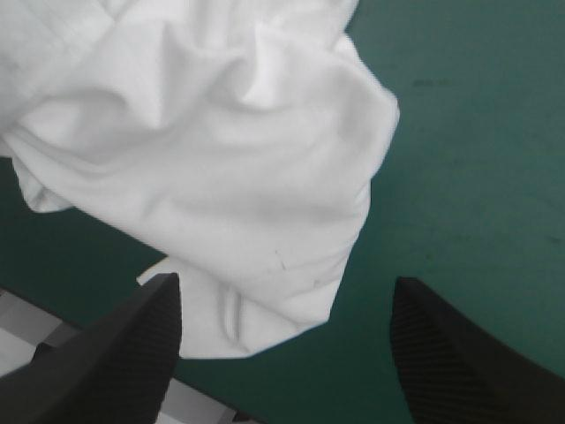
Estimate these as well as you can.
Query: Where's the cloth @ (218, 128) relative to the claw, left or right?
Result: Pretty sure it's left.
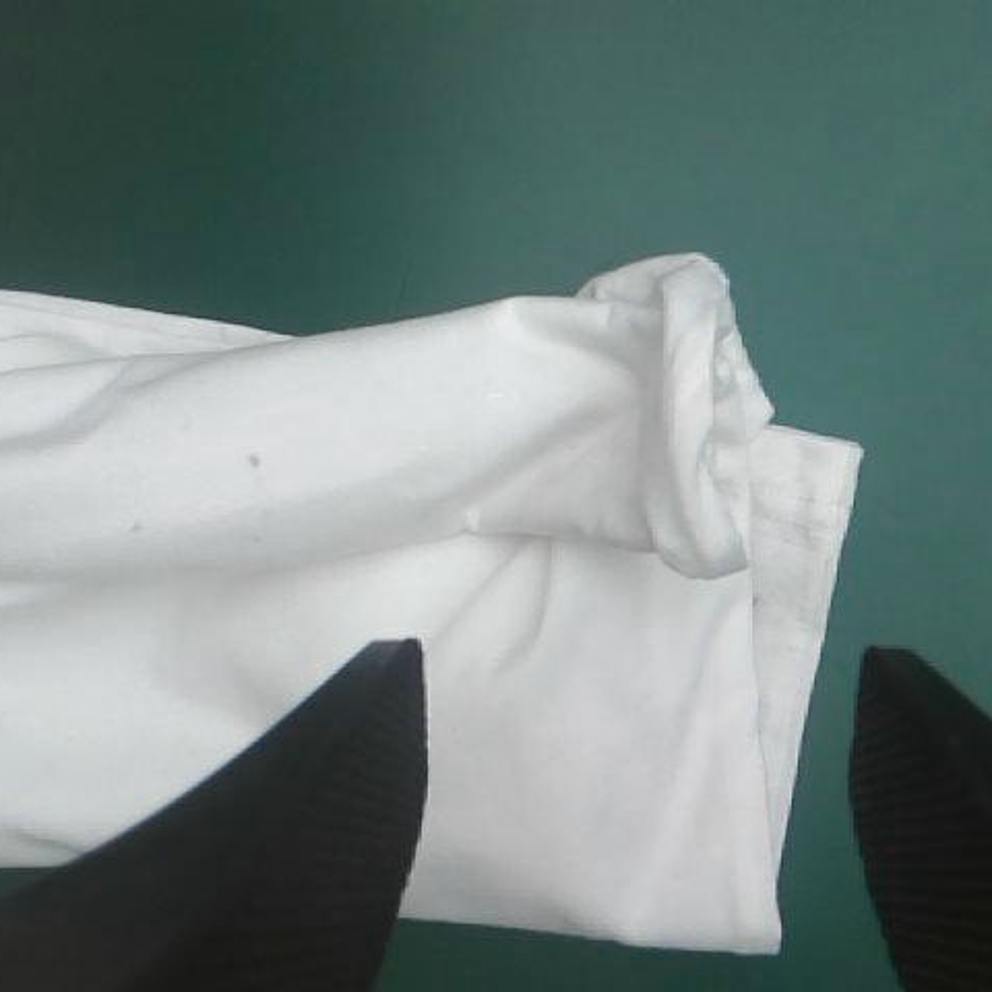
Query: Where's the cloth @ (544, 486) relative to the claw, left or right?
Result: Pretty sure it's left.
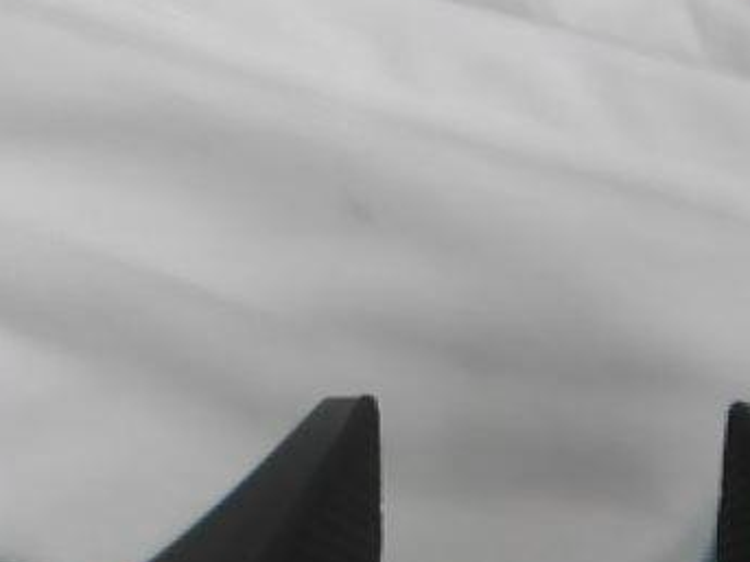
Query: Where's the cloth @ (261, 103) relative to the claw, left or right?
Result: Pretty sure it's left.
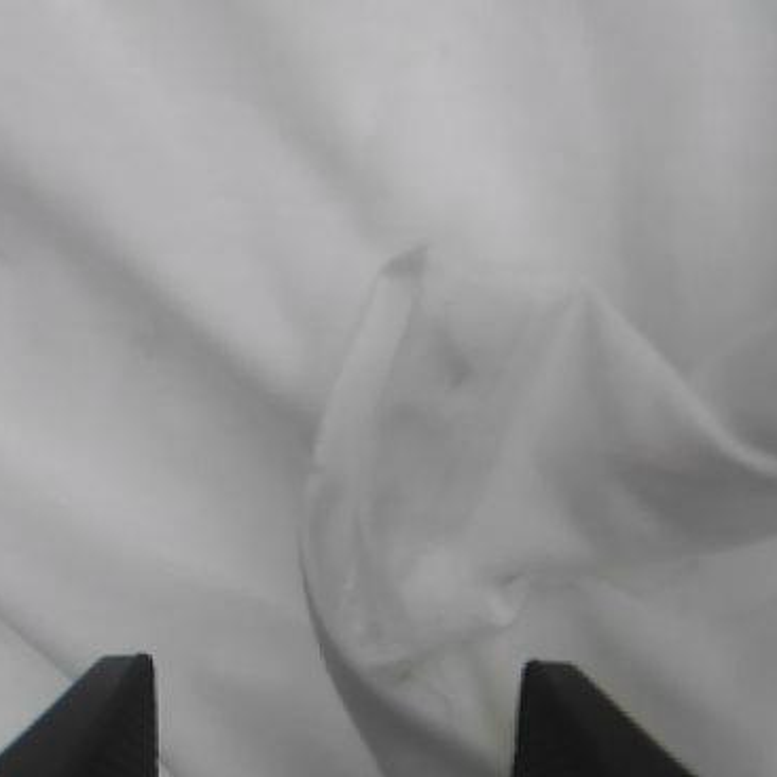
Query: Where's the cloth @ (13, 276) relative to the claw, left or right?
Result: Pretty sure it's left.
